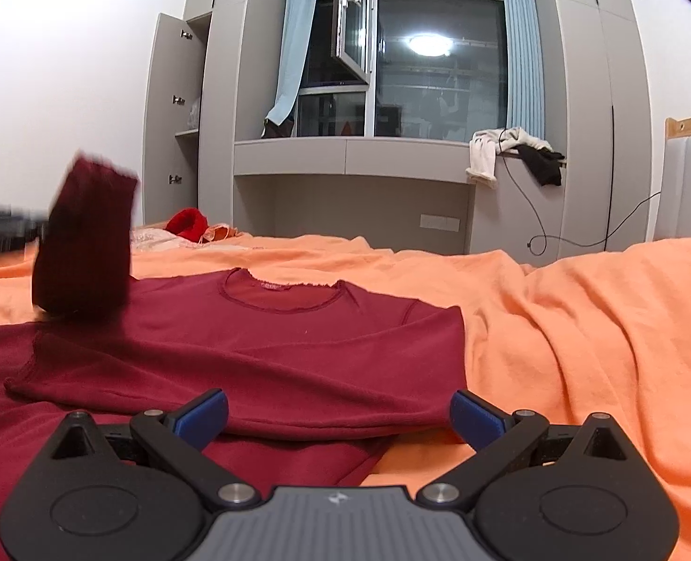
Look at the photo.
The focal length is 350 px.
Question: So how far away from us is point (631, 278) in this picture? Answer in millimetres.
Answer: 325

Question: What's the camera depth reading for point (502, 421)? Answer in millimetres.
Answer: 91

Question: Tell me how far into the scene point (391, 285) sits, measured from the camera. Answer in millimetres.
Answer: 517

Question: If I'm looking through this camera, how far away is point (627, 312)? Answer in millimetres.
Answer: 282

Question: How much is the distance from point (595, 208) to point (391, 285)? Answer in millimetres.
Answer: 1573

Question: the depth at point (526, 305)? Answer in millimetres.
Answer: 341

